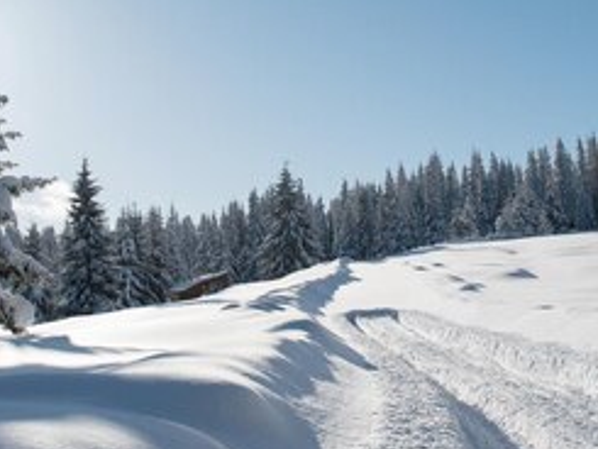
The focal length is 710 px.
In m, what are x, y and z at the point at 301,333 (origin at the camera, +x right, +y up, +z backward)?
(0.11, -2.45, -16.81)

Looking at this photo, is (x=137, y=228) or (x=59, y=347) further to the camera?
(x=137, y=228)

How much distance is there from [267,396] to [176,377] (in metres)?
1.30

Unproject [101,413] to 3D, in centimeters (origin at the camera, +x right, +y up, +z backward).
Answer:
(-165, -157, -635)

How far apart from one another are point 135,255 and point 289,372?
39526 millimetres

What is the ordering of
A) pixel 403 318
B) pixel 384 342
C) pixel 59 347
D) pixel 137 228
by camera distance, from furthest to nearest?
pixel 137 228
pixel 403 318
pixel 384 342
pixel 59 347

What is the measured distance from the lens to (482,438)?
9699mm

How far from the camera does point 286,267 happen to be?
234 feet

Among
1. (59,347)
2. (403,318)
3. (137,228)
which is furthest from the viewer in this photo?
(137,228)

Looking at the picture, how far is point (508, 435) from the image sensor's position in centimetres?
995

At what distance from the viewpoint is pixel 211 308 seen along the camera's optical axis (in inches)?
953

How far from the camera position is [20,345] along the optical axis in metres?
12.8

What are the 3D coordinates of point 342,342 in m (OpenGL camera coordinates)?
(1.23, -3.10, -19.36)

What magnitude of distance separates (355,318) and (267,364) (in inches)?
745

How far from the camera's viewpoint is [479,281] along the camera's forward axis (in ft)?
134

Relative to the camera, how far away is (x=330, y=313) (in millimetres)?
31699

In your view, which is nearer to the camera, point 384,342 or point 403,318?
point 384,342

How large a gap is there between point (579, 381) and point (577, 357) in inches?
71.5

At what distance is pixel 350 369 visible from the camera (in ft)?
48.2

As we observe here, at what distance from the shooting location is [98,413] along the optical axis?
249 inches

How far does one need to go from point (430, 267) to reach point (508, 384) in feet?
131

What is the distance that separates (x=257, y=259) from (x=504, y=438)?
66052 millimetres

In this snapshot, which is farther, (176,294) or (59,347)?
(176,294)
